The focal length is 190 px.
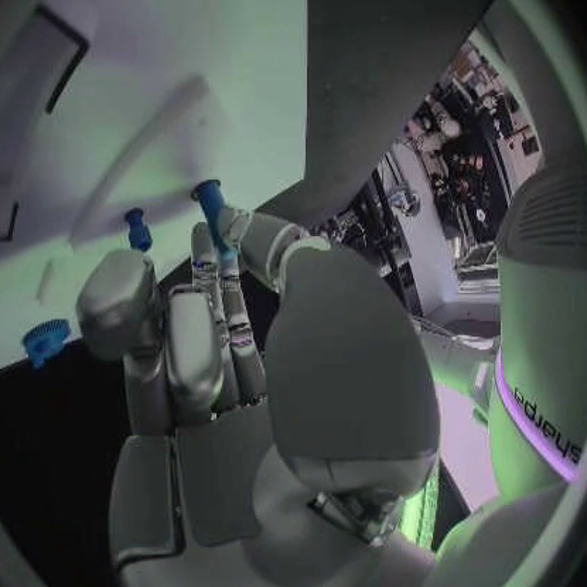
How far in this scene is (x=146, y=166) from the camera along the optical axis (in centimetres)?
6.6

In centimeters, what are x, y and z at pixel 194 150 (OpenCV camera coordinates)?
(-5.3, -6.3, 8.3)

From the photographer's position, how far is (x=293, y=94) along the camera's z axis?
0.090m

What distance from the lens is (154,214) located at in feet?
0.331

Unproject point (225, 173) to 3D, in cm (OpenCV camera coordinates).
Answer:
(-4.7, -7.0, 12.0)

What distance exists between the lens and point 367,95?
0.124 metres

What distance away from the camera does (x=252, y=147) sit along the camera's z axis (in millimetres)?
115

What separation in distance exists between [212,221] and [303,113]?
0.087 meters

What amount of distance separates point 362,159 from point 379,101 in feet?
0.419

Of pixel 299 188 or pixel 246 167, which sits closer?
pixel 246 167

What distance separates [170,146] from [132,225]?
4.4 cm

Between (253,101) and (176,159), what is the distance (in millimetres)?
49

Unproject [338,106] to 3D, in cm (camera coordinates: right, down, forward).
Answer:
(3.9, -11.8, 12.2)

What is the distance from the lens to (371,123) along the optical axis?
0.564 ft

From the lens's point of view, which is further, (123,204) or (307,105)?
(307,105)

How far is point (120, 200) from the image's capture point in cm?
6.9

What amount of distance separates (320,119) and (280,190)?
9.4 centimetres

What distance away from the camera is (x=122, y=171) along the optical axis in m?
0.058

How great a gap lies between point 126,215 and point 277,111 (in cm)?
10.6

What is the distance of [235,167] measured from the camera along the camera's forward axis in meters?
0.123

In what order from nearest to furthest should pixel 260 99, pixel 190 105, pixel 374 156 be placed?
1. pixel 190 105
2. pixel 260 99
3. pixel 374 156

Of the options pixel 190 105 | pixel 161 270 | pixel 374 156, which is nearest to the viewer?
pixel 190 105

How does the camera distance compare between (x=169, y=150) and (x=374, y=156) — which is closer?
(x=169, y=150)
